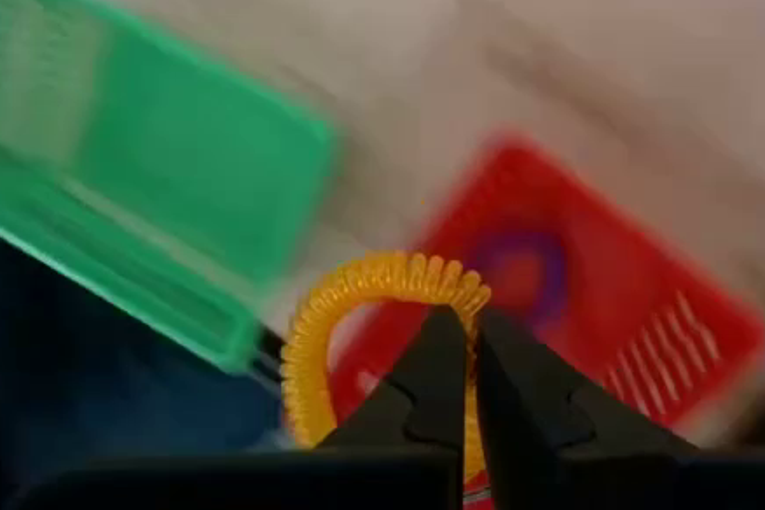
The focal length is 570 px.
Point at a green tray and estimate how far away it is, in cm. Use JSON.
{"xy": [116, 151], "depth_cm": 28.4}
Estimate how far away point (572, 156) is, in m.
0.239
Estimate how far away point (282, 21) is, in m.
0.250
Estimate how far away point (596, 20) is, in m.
0.234
